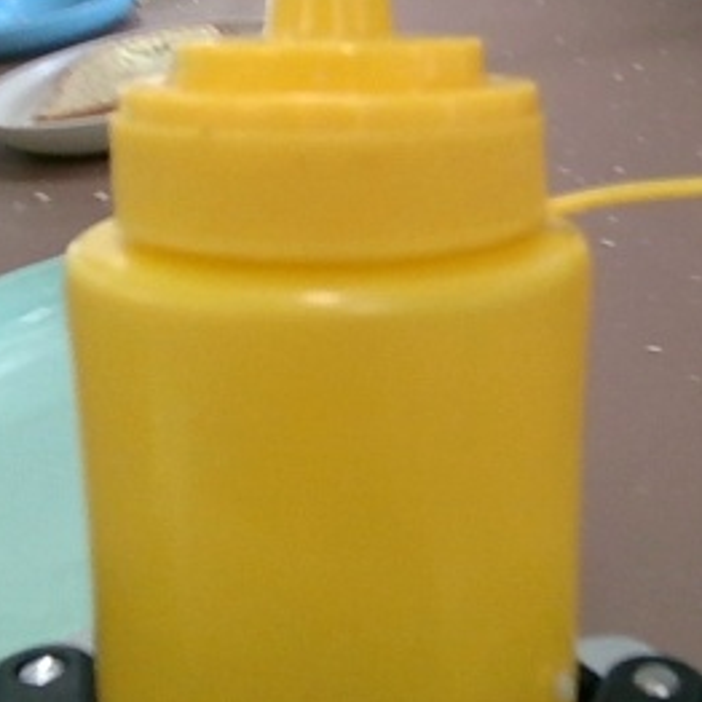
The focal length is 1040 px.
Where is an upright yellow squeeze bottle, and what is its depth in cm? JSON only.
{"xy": [325, 443], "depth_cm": 7.8}
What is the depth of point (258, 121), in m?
0.078
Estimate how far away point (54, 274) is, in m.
0.373
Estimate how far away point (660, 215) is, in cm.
39.5
